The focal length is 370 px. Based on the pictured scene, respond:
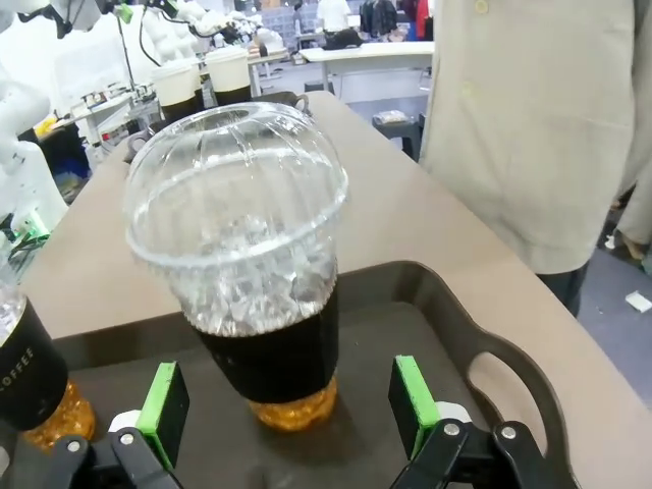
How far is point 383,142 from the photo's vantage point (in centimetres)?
59.3

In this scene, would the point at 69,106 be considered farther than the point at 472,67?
Yes

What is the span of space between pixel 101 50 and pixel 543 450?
2803 mm

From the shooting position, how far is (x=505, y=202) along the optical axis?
1.462 feet

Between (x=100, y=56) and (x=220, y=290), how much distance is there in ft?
8.713

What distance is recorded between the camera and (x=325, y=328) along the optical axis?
0.523 ft

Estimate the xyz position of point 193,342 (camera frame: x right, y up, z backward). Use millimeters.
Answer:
(-106, -71, -275)

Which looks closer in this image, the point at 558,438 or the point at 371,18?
the point at 558,438

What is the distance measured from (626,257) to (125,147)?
88.94 inches

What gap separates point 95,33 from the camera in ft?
6.082

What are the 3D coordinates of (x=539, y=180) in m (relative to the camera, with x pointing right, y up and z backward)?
(0.264, 0.090, -0.400)

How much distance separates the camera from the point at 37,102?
0.667m

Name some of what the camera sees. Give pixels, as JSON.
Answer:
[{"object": "upright dome-lidded cup", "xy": [246, 264]}]

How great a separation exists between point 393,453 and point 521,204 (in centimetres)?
36.8

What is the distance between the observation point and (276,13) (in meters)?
5.239

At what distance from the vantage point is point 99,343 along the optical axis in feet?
0.860

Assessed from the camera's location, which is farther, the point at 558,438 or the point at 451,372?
the point at 451,372

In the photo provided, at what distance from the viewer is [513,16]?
1.027ft
